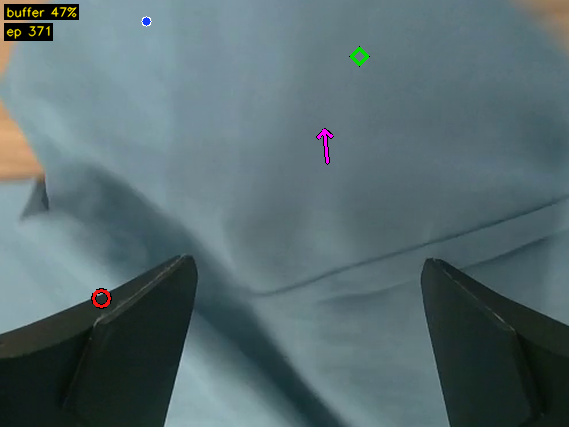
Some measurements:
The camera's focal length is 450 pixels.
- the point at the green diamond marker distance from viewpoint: 14.9 cm.
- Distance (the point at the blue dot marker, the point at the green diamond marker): 9.2 cm.
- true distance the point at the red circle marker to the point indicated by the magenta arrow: 9.2 cm.
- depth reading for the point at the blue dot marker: 18.4 cm.
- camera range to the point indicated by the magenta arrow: 15.9 cm.
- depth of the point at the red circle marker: 10.5 cm.
